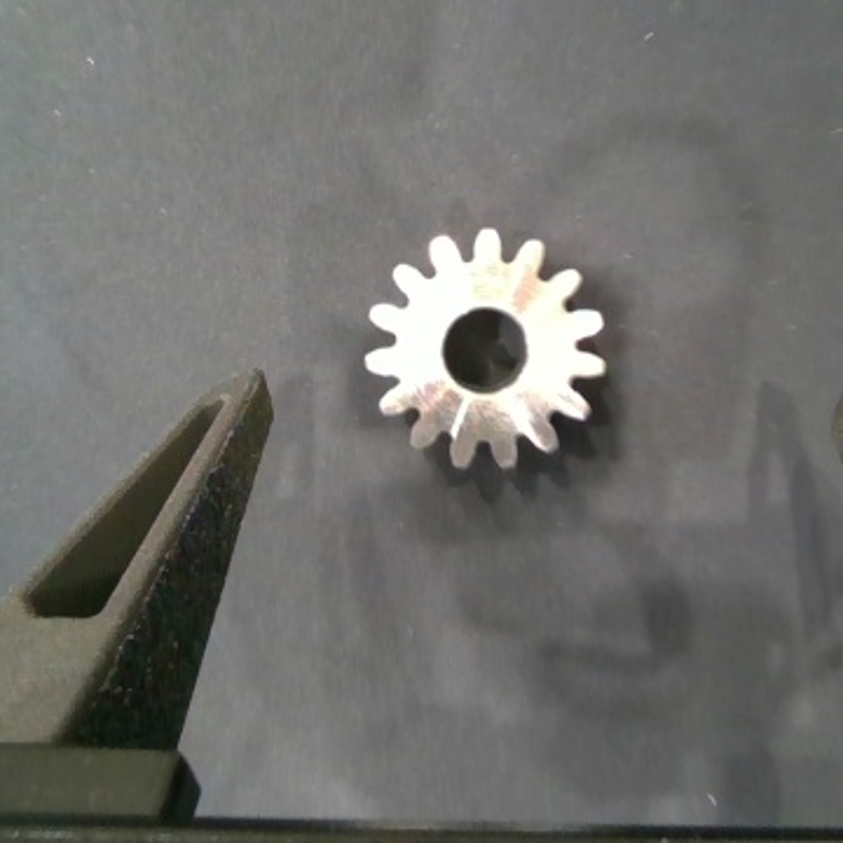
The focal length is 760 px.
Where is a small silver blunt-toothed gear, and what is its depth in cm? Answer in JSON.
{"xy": [485, 359], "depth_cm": 15.0}
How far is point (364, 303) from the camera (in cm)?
15.8
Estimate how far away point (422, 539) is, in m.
0.17
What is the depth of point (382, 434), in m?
0.16
